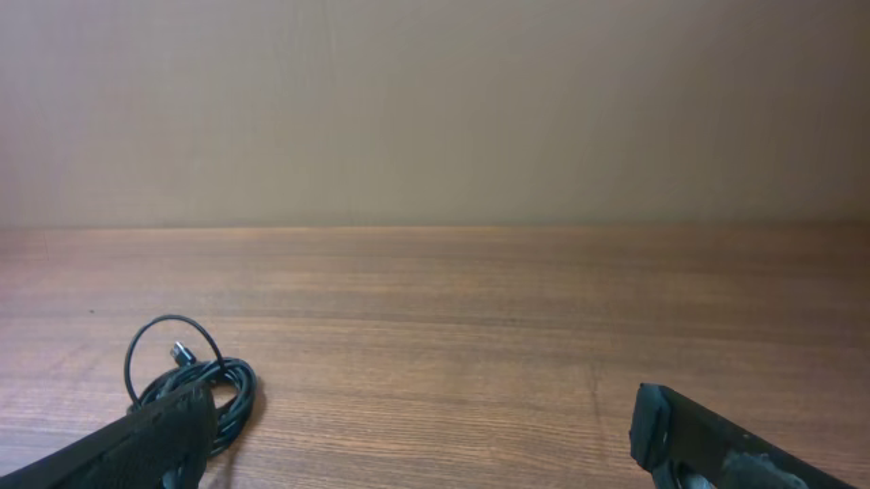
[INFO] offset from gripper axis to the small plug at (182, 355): 9 in to the left and 7 in down
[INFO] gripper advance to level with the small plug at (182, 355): 10 in
